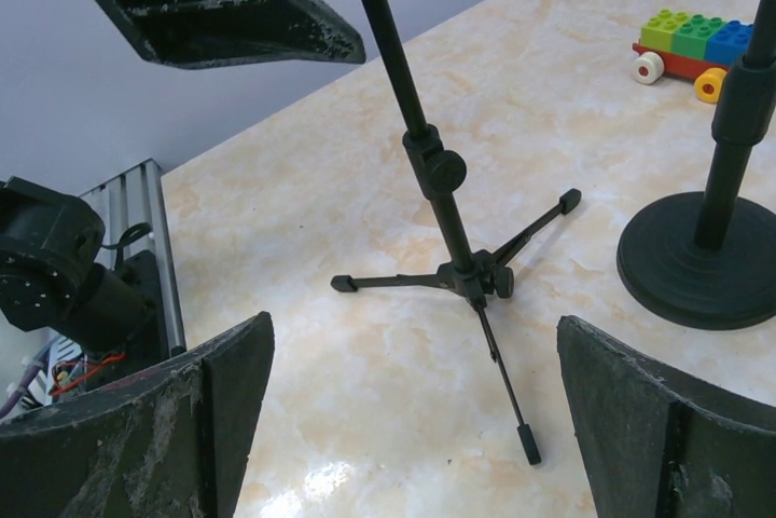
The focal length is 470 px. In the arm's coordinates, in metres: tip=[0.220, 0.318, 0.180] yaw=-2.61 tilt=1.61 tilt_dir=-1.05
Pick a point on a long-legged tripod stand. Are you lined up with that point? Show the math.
Long-legged tripod stand: pixel (476, 274)
Spot straight below the gripper: (494, 486)
Offset right in the image ≈ 0.008 m, after correcting for the viewing angle (in raw pixels, the point is left of the landing spot)
Offset up in the image ≈ 0.115 m
Image right, in the arm's axes = (cos(yaw), sin(yaw)) = (cos(-2.61), sin(-2.61)) = (-0.862, -0.507)
Image up, in the arm's axes = (-sin(yaw), cos(yaw)) = (0.507, -0.862)
Move = offset right × image right + offset up × image up = 0.008 × (-0.862, -0.507) + 0.115 × (0.507, -0.862) = (0.051, -0.103) m
New position = tip + move = (0.220, 0.318) + (0.051, -0.103) = (0.271, 0.215) m
Distance to move = √(0.051² + (-0.103)²) = 0.115 m
Lined up (within 0.02 m)? 0.115 ≥ 0.02, so no
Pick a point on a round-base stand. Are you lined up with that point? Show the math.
Round-base stand: pixel (721, 290)
Spot straight below the gripper: (494, 486)
Offset right in the image ≈ 0.156 m
Offset up in the image ≈ 0.094 m
Image right, in the arm's axes = (cos(yaw), sin(yaw)) = (cos(-2.61), sin(-2.61)) = (-0.862, -0.507)
Image up, in the arm's axes = (-sin(yaw), cos(yaw)) = (0.507, -0.862)
Move = offset right × image right + offset up × image up = 0.156 × (-0.862, -0.507) + 0.094 × (0.507, -0.862) = (-0.087, -0.160) m
New position = tip + move = (0.220, 0.318) + (-0.087, -0.160) = (0.133, 0.158) m
Distance to move = √((-0.087)² + (-0.160)²) = 0.182 m
Lined up (within 0.02 m)? 0.182 ≥ 0.02, so no
